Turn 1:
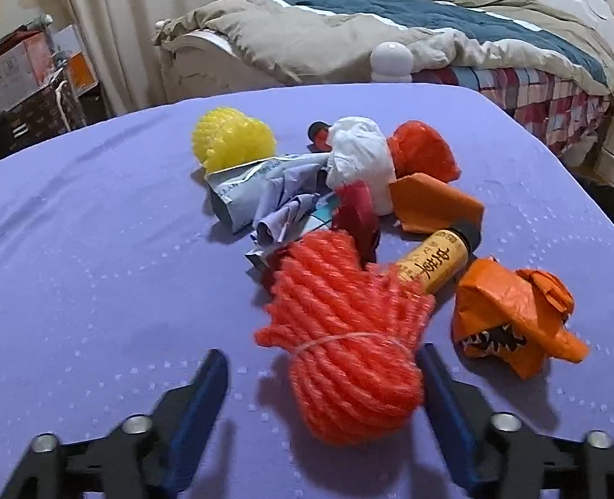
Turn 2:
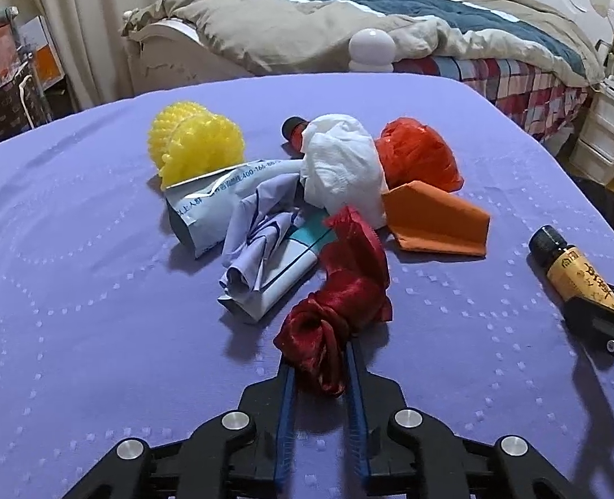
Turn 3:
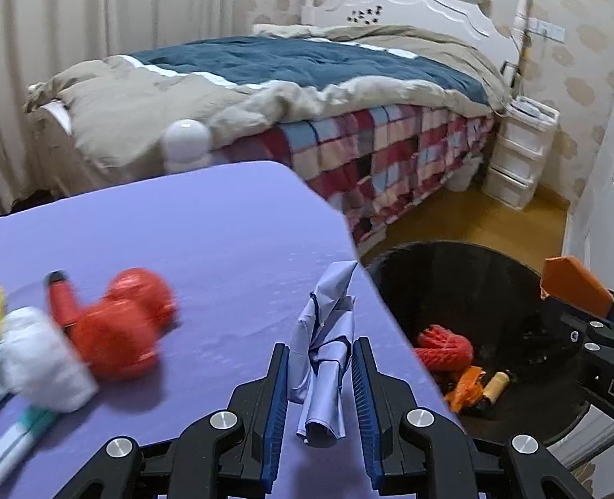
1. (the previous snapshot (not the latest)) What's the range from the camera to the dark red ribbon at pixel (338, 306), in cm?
around 11.3 centimeters
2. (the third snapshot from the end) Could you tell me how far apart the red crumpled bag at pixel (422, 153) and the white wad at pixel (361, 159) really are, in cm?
around 4.5 centimeters
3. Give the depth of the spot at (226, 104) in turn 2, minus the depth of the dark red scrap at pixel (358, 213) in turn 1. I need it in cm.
13.6 centimeters
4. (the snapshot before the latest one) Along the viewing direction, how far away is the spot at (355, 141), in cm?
around 15.0 centimeters
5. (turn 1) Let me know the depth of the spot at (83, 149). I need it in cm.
around 32.8 centimeters
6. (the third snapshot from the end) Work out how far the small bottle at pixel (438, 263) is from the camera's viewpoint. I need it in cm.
around 15.1 centimeters
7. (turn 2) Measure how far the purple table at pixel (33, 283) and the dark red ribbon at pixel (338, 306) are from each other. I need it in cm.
around 17.6 centimeters
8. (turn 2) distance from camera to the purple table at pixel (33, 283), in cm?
around 15.5 centimeters
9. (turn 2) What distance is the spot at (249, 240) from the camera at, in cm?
around 13.4 centimeters
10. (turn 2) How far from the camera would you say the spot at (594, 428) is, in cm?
around 9.4 centimeters
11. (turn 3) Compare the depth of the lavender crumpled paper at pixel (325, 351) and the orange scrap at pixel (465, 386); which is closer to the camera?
the lavender crumpled paper
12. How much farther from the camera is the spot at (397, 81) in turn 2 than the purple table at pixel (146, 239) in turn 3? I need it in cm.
7.7 centimeters
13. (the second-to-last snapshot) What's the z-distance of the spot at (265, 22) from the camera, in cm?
around 49.3 centimeters
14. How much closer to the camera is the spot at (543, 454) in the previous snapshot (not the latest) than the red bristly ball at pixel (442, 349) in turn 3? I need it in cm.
27.6 centimeters
